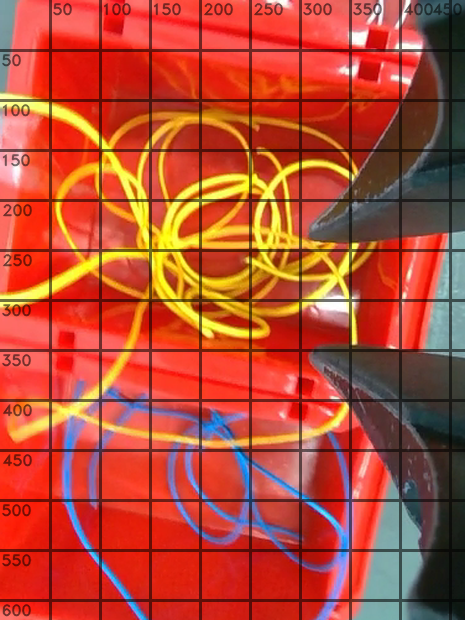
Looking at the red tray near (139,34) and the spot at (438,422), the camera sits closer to the spot at (438,422).
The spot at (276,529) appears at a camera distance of 26.6 cm.
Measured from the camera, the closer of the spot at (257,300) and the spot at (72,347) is the spot at (72,347).
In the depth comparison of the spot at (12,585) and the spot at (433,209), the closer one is the spot at (433,209).
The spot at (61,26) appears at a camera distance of 16.1 cm.
